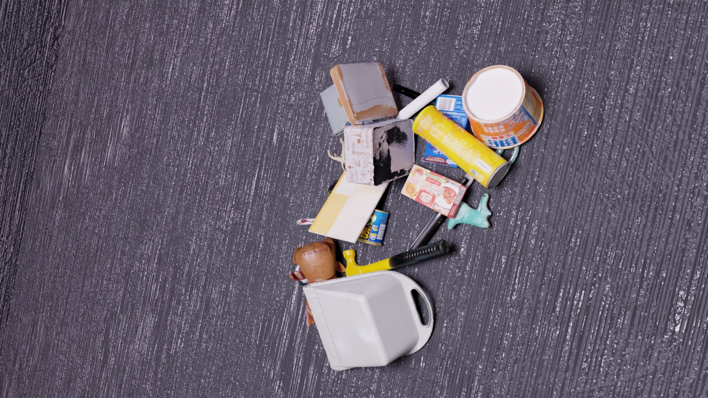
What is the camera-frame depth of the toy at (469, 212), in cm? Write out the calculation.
Edge pixels: (447, 224), (491, 224)
Actual size parallel to the image plane ≈ 9.3 cm
Apparent size = 491 − 447 = 44 px
Focal length ≈ 510 px
Distance = focal length × actual size / apparent size = 510 × 9.3 / 44 = 107.8 cm
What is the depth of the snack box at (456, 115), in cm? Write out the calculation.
Edge pixels: (456, 95), (440, 165)
Actual size parallel to the image plane ≈ 16.0 cm
Apparent size = √((456 − 440)² + (165 − 95)²) = 72 px
Distance = focal length × actual size / apparent size = 510 × 16.0 / 72 = 113.3 cm
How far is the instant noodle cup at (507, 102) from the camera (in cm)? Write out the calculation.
Edge pixels: (502, 65), (502, 149)
Actual size parallel to the image plane ≈ 16.8 cm
Apparent size = 149 − 65 = 84 px
Distance = focal length × actual size / apparent size = 510 × 16.8 / 84 = 102.0 cm
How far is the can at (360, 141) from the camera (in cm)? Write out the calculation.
Edge pixels: (347, 125), (347, 164)
Actual size parallel to the image plane ≈ 9.5 cm
Apparent size = 164 − 125 = 39 px
Distance = focal length × actual size / apparent size = 510 × 9.5 / 39 = 124.2 cm
